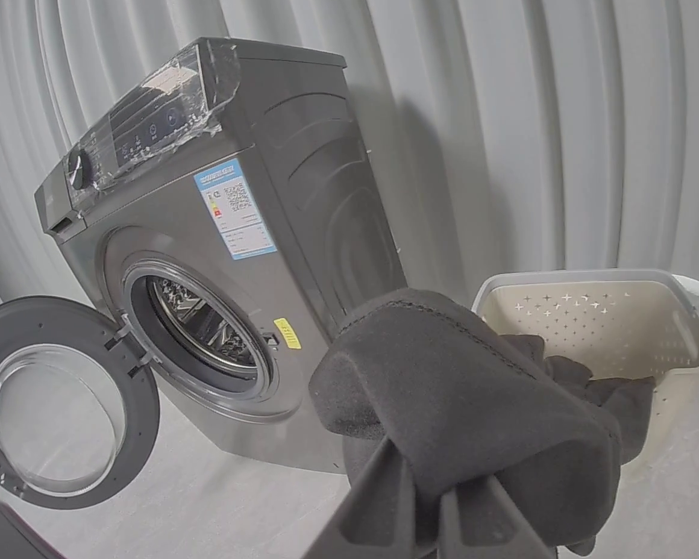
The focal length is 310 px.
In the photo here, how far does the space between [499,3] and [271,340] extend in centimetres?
83.7

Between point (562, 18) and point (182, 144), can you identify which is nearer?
point (182, 144)

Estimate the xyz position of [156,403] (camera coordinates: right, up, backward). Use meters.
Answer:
(-0.452, -0.284, -0.663)

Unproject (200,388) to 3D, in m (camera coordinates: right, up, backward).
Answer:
(-0.333, -0.238, -0.661)

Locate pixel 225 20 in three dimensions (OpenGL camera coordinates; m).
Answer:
(-0.405, 0.736, -0.735)

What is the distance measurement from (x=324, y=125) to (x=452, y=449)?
19.76 inches

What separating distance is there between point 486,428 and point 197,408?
831 millimetres

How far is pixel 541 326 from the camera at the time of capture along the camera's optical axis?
1.944 ft

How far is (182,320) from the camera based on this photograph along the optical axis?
734mm

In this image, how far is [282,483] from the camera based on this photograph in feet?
2.485

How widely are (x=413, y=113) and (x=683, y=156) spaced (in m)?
0.783

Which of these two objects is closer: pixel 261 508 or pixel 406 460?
pixel 406 460

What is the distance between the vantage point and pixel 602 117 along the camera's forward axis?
534 mm

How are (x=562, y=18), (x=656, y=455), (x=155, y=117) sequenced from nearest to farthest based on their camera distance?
(x=155, y=117), (x=656, y=455), (x=562, y=18)

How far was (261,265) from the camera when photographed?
0.381 metres

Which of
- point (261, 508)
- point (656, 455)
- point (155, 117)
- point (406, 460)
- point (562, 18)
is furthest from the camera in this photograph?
point (261, 508)

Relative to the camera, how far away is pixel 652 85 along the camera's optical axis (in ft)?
1.482

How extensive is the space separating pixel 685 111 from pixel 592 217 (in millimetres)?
416

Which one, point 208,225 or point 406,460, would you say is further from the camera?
point 208,225

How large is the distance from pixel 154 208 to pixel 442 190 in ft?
2.129

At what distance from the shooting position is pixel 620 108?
0.522 m

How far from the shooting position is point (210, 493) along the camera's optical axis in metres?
0.794

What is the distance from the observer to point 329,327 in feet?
1.396
